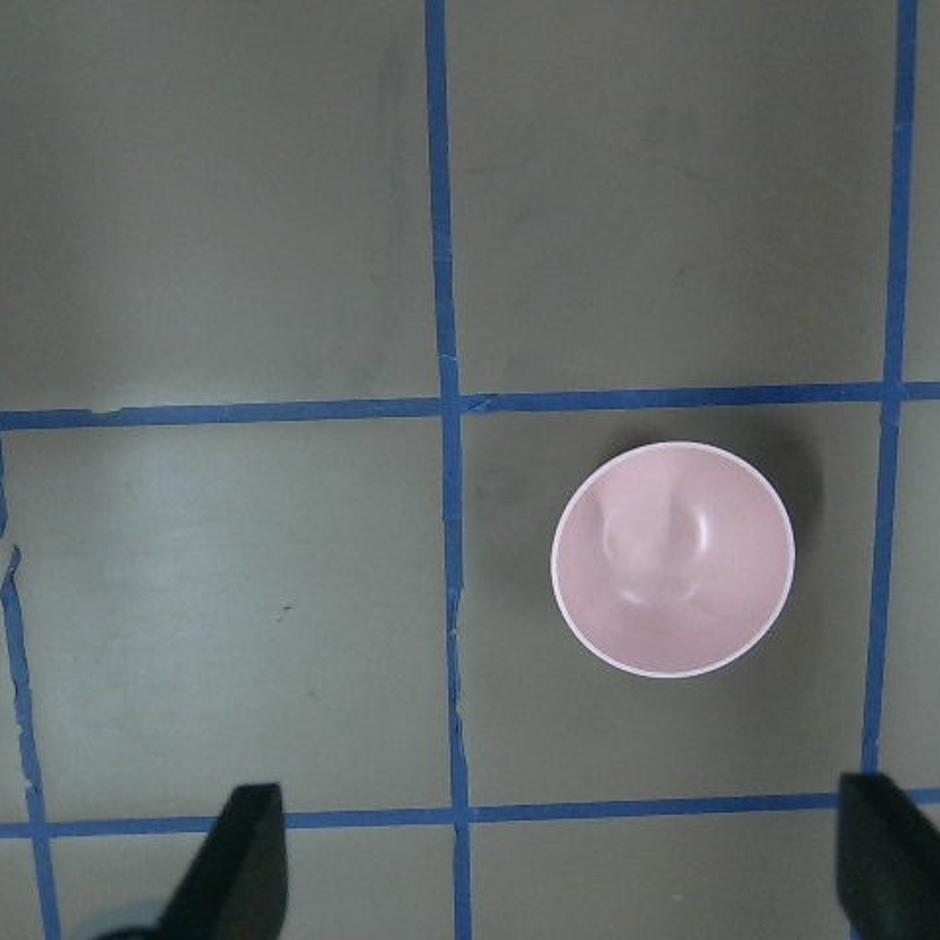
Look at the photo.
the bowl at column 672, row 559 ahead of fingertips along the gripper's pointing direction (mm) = 334
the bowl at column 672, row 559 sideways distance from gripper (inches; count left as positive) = -3.4
